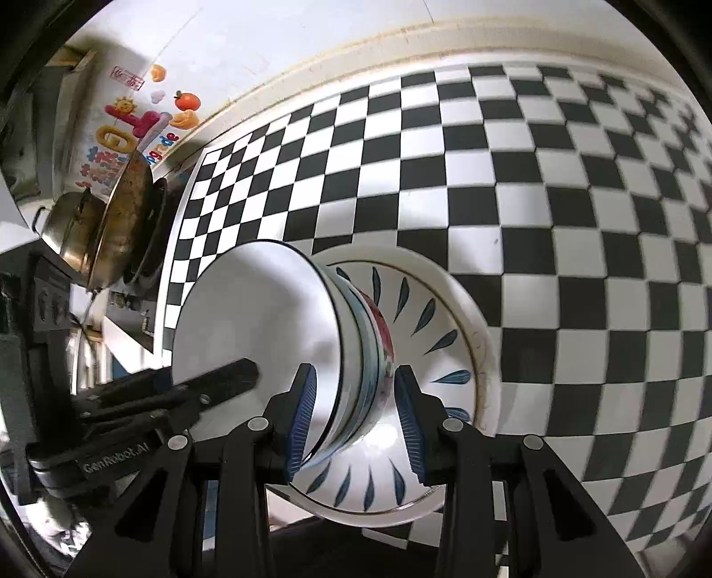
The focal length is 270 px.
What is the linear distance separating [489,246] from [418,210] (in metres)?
0.067

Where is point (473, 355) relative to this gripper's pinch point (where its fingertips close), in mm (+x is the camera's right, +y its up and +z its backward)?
(65, 6, -10)

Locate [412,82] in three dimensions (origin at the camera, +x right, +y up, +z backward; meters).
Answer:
(0.070, 0.259, -0.241)

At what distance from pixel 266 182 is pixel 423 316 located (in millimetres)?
272

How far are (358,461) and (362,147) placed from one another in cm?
28.9

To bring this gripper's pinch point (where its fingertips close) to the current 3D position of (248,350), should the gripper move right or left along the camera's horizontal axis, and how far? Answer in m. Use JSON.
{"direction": "left", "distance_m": 0.059}

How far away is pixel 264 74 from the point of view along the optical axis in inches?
12.06

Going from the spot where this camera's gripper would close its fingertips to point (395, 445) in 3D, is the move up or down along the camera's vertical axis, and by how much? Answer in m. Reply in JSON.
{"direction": "down", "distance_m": 0.061}

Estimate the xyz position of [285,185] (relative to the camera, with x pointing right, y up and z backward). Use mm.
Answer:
(-81, 137, -298)

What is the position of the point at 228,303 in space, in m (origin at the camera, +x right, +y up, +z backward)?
(-0.066, -0.001, -0.134)

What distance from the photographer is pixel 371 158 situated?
0.247 metres

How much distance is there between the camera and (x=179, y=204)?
414 millimetres

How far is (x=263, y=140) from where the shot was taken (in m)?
0.348

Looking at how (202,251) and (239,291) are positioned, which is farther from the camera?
(202,251)

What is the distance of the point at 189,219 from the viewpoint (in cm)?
40.9

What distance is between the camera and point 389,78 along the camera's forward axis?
25.8 cm

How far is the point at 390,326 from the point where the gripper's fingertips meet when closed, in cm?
6.3

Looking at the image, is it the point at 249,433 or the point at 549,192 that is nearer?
the point at 249,433

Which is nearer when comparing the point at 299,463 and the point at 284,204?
the point at 299,463

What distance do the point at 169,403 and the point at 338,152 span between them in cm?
28.0

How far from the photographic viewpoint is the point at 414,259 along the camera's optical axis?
16.9cm

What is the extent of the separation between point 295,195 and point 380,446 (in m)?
0.263

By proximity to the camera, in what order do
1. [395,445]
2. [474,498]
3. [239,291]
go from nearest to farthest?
1. [474,498]
2. [239,291]
3. [395,445]

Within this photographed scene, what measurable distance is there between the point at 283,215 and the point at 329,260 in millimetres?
132

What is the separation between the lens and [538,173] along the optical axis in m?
0.170

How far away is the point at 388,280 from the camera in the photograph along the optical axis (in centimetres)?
17.6

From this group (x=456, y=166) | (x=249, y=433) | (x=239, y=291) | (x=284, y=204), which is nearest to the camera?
(x=249, y=433)
